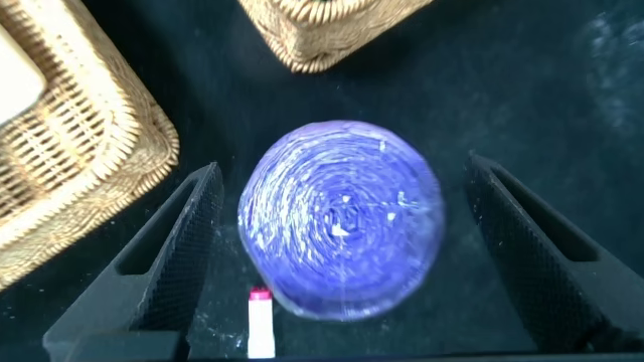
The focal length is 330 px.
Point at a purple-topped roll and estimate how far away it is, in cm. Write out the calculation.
Location: (343, 214)
Opposite edges: (288, 134), (398, 303)
Size in the image = sqrt((398 - 288)**2 + (303 - 134)**2) = 202 px
Actual size ~ 6.2 cm
Depth = focal length * actual size / size in the image = 330 * 6.2 / 202 = 10.1 cm
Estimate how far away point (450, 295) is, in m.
0.216
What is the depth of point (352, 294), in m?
0.097
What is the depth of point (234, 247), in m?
0.205
